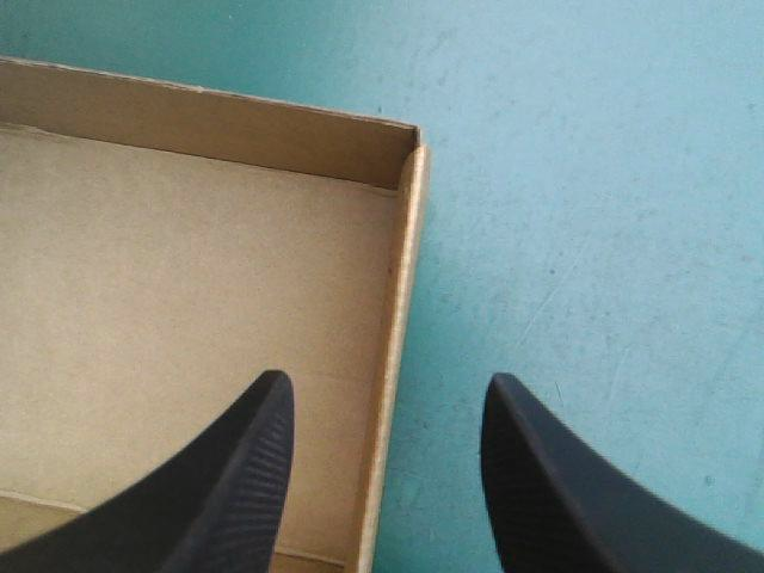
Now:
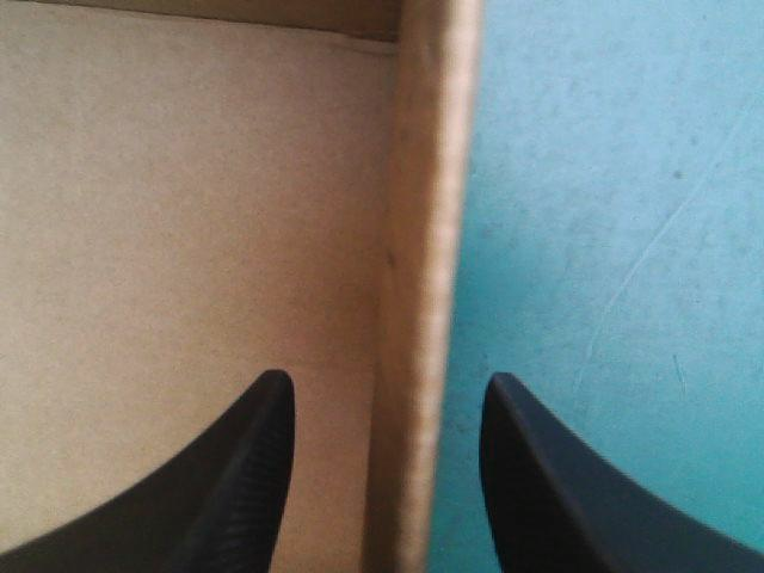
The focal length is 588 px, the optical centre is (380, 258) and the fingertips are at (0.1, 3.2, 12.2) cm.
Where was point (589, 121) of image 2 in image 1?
[501, 239]
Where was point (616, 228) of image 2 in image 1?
[518, 300]
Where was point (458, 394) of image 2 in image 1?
[423, 401]
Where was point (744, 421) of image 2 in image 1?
[601, 427]
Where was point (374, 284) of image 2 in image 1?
[377, 325]
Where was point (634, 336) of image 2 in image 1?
[531, 367]
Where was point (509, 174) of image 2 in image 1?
[457, 266]
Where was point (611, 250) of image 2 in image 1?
[516, 313]
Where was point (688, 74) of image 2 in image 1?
[555, 216]
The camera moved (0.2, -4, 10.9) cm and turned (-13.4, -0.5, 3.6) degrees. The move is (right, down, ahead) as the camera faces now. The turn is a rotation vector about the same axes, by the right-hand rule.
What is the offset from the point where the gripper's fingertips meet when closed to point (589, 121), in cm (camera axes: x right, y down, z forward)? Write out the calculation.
In image 1: (501, 239)
Lens distortion: small
Without the rotation = (501, 239) rotated by (13.4, 0.5, -3.6) degrees = (505, 89)
Shift in x = 505 - 589 = -84 px
Pixels from centre = 505 - 380 = 125 px
Depth = (focal length × move right - pixels from centre × move ahead) / shift = (588 × 0.2 - 125 × 10.9) / (-84) = (117.6 - 1362.5) / (-84) = -1244.9 / (-84) = 14.8 cm
Right of the camera = (x - centre x) × depth / focal length = (589 - 380) × 14.8 / 588 = 5.3 cm
Down from the camera = (y - centre y) × depth / focal length = (121 - 258) × 14.8 / 588 = -3.4 cm
Offset = (right, down, depth) - fingertips = (5.3, -3.4, 14.8) - (0.1, 3.2, 12.2) = (5.2, -6.6, 2.6) cm
Between the fingers? no
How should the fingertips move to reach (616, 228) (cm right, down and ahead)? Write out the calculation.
In image 1: (518, 300)
Lens distortion: small
Without the rotation = (518, 300) rotated by (13.4, 0.5, -3.6) degrees = (523, 152)
Shift in x = 523 - 616 = -93 px
Pixels from centre = 523 - 380 = 143 px
Depth = (focal length × move right - pixels from centre × move ahead) / shift = (588 × 0.2 - 143 × 10.9) / (-93) = (117.6 - 1558.7) / (-93) = -1441.1 / (-93) = 15.5 cm
Right of the camera = (x - centre x) × depth / focal length = (616 - 380) × 15.5 / 588 = 6.2 cm
Down from the camera = (y - centre y) × depth / focal length = (228 - 258) × 15.5 / 588 = -0.8 cm
Offset = (right, down, depth) - fingertips = (6.2, -0.8, 15.5) - (0.1, 3.2, 12.2) = (6.1, -4.0, 3.3) cm
Between the fingers? no
